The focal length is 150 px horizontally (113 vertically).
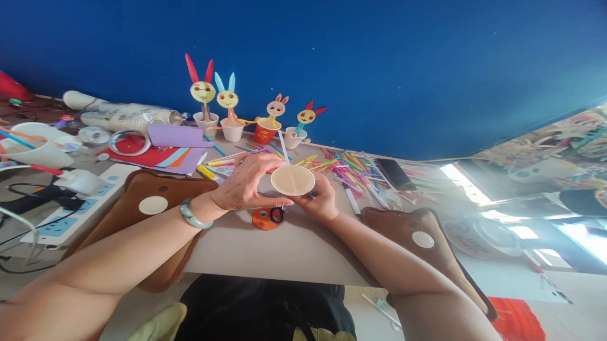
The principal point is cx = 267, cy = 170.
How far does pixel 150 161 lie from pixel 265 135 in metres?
0.317

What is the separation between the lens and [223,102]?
38.9 cm

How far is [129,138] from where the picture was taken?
0.384 meters

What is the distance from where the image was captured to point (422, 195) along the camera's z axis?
1.535 ft

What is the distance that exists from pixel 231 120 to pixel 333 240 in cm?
47.0

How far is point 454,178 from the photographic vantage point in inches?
23.19

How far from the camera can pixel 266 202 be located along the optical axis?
0.739ft

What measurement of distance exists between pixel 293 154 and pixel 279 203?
1.026 ft

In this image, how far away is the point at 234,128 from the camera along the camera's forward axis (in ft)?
1.463

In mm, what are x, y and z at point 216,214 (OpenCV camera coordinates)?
(-80, 93, 238)

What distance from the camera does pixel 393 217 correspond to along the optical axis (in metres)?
0.347

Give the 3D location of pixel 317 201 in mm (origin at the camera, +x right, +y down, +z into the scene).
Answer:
(93, 77, 278)

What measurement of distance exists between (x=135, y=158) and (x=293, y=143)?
0.433m

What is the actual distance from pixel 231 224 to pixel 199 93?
0.405 m

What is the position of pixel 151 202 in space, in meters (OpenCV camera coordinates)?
(-0.189, 0.071, 0.246)

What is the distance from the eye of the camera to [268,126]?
1.472ft

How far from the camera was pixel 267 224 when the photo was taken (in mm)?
318
